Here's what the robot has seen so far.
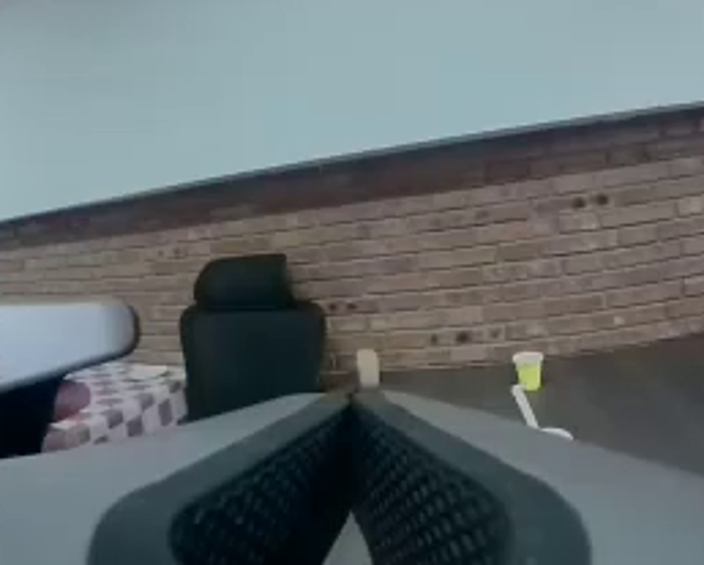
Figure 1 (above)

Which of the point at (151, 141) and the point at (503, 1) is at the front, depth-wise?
point at (503, 1)
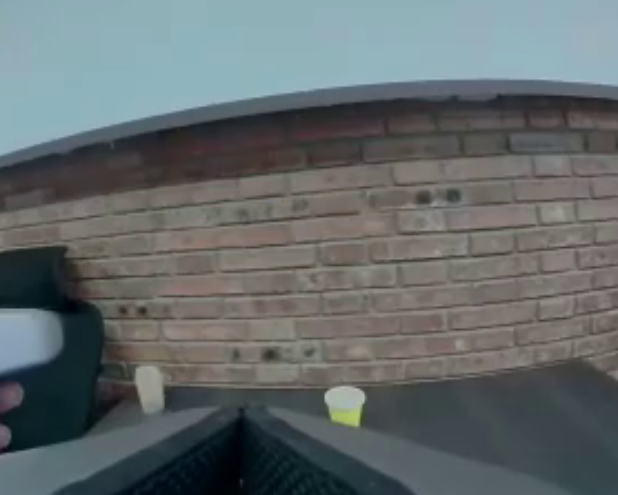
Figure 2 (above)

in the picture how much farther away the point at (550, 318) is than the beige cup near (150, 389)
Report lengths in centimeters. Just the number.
10.5
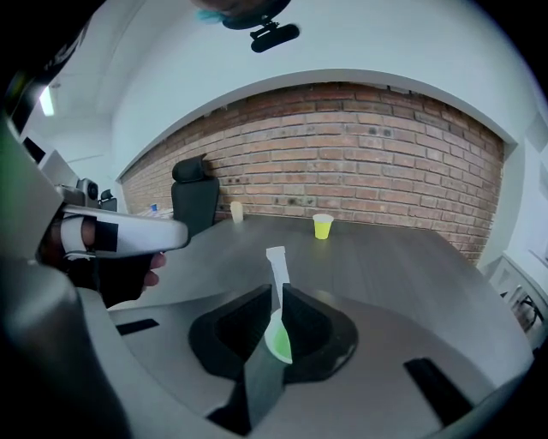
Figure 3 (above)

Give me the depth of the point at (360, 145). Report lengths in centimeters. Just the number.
45.0
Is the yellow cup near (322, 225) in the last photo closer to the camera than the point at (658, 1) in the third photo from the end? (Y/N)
Y.
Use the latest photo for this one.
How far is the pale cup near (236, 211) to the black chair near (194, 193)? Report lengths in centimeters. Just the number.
32.7
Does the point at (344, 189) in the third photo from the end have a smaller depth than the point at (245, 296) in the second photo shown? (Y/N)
N.
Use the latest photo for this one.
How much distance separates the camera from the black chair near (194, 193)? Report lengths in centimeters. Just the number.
70.7
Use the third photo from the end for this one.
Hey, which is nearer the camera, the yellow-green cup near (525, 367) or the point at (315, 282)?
yellow-green cup near (525, 367)
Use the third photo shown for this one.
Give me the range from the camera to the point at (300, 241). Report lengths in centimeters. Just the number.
44.5
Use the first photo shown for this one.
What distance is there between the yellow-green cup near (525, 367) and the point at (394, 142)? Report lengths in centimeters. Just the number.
64.4
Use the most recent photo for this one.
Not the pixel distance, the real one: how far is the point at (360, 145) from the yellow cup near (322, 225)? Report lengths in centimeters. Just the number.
39.8
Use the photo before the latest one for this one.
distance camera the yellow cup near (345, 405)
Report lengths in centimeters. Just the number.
56.5
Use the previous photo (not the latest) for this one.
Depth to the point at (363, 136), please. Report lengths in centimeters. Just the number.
73.2
